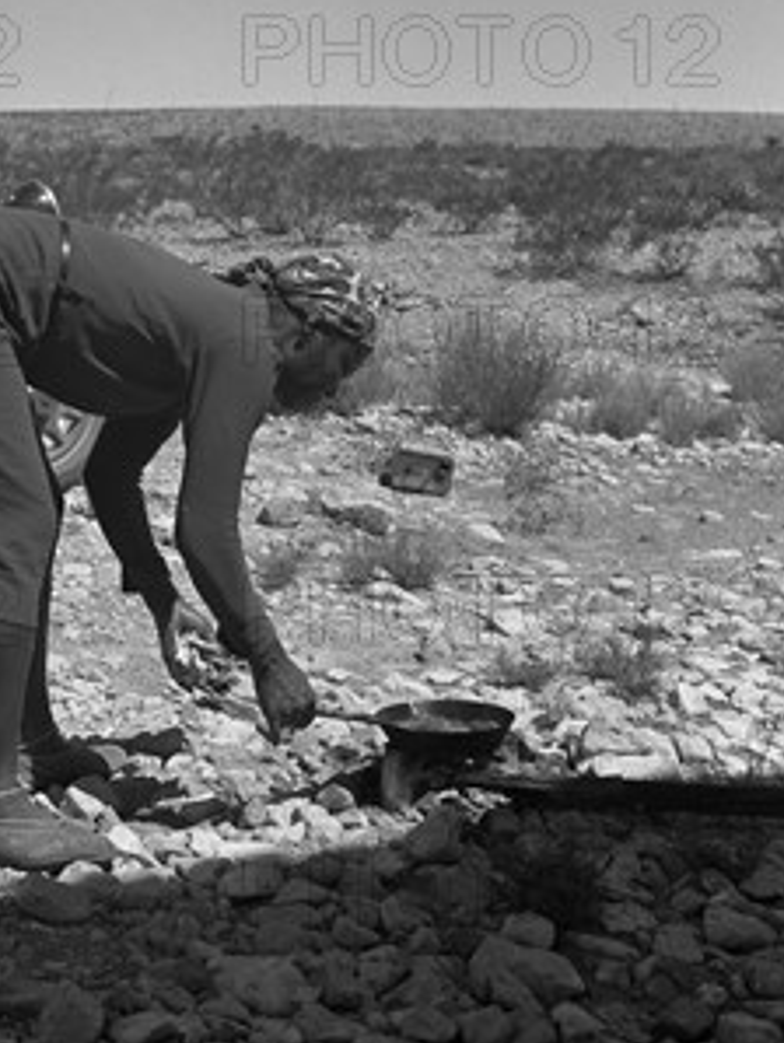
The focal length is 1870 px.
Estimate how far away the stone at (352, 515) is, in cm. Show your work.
Edges: (320, 504), (392, 525)
Physical size: about 31.4 cm
Apparent size = sqrt((392 - 320)^2 + (525 - 504)^2) = 75 px
Depth = focal length * physical size / apparent size = 1870 * 31.4 / 75 = 782.9 cm
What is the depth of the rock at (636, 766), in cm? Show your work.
Edges: (582, 766), (680, 765)
Physical size: about 25.5 cm
Apparent size = sqrt((680 - 582)^2 + (766 - 765)^2) = 98 px
Depth = focal length * physical size / apparent size = 1870 * 25.5 / 98 = 486.6 cm
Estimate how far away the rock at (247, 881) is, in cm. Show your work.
Edges: (218, 887), (285, 873)
Physical size: about 14.9 cm
Apparent size = sqrt((285 - 218)^2 + (887 - 873)^2) = 68 px
Depth = focal length * physical size / apparent size = 1870 * 14.9 / 68 = 409.8 cm
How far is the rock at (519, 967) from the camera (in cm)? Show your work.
Edges: (468, 965), (582, 993)
Physical size: about 22.8 cm
Apparent size = sqrt((582 - 468)^2 + (993 - 965)^2) = 117 px
Depth = focal length * physical size / apparent size = 1870 * 22.8 / 117 = 364.4 cm
